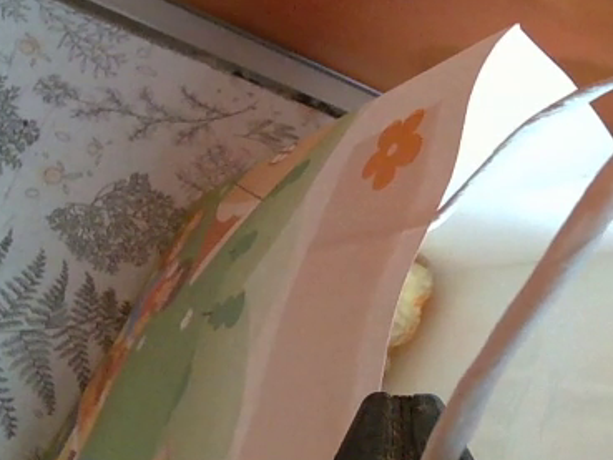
Q1. Using depth, how far is pixel <90, 191> from pixel <587, 304> (inches)? Roughly is fine. Just the number.
A1. 11

Q2. How far from the camera would you say pixel <389, 7> is (inches)? Roughly is fine. Just the number.
A2. 16

Q3. Between pixel <90, 191> and pixel <590, 424>, which is at greater depth?
A3. pixel <90, 191>

Q4. What depth would a depth sensor at the camera report for pixel <27, 44> (inches)? Roughly is fine. Just the number.
A4. 14

Q5. please estimate depth for pixel <67, 367>
Measure in inches. Roughly is fine. Just the number.
A5. 14

Q6. Measured from the camera, is pixel <587, 304> farther than pixel <15, 274>? True or false?
A6. False

Q7. For the log: distance between pixel <67, 367> and pixel <590, 424> (inches)? Roughly is fine. Just the number.
A7. 10

